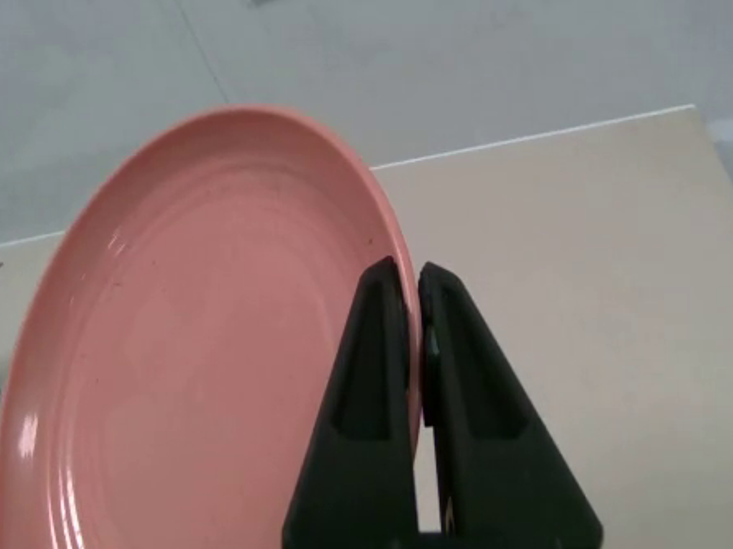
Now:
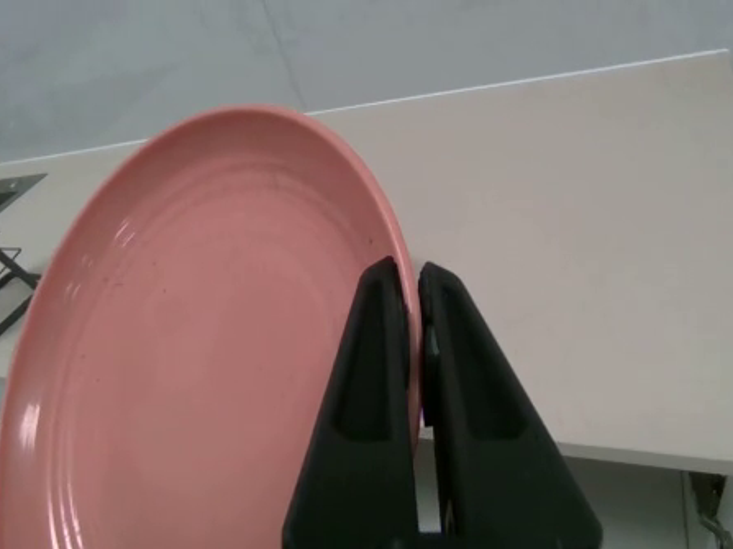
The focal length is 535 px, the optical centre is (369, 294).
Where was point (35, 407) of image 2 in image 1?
moved
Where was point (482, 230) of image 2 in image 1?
hidden
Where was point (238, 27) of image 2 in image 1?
[193, 106]
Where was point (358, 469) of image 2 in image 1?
on the gripper
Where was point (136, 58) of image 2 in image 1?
[91, 142]
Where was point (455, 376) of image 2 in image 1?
on the gripper
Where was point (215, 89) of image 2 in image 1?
hidden
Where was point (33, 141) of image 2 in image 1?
out of view
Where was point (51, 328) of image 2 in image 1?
moved
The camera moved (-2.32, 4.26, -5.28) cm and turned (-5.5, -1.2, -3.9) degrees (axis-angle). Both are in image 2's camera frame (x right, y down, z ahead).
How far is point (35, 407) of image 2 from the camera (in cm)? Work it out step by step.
In image 1: it moved, so can't triangulate
Estimated depth ≈ 17.8 cm
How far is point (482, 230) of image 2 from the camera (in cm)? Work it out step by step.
In image 1: hidden, so can't triangulate
Estimated depth ≈ 53.9 cm
